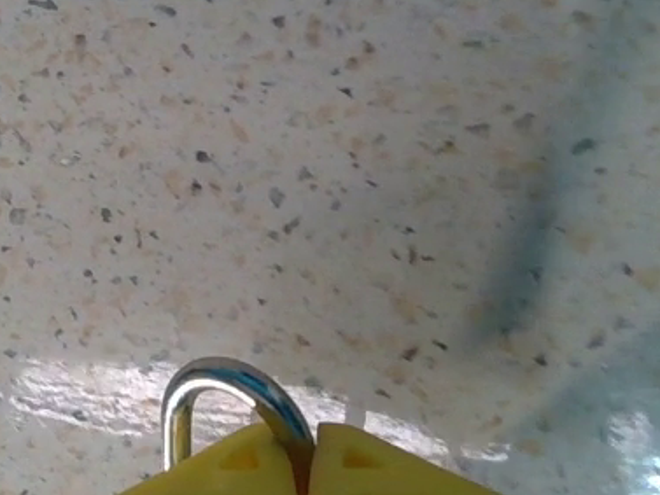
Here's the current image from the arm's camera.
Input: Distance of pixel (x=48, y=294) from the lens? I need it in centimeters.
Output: roughly 12.5 cm
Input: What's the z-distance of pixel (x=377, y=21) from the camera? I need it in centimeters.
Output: roughly 10.5 cm
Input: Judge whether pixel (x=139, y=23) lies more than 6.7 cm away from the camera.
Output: yes
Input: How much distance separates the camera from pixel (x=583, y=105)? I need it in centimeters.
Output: roughly 10.3 cm
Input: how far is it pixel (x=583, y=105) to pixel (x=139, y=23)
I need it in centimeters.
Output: roughly 7.2 cm
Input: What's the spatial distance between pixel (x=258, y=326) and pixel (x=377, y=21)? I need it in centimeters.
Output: roughly 5.5 cm
